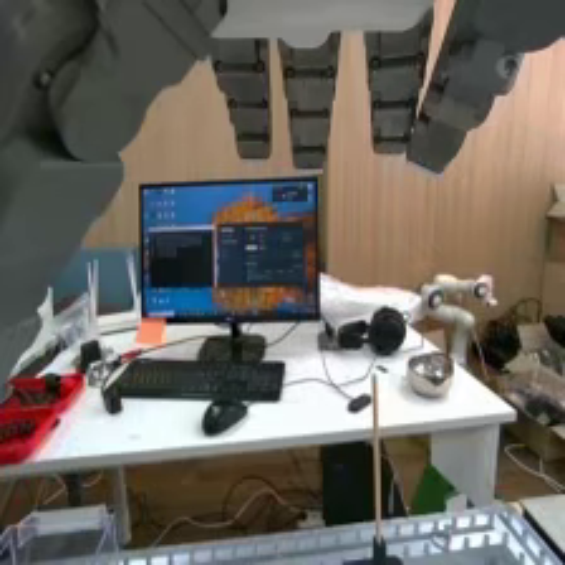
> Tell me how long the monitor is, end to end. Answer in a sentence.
Along its longest axis, the monitor measures 0.530 m.
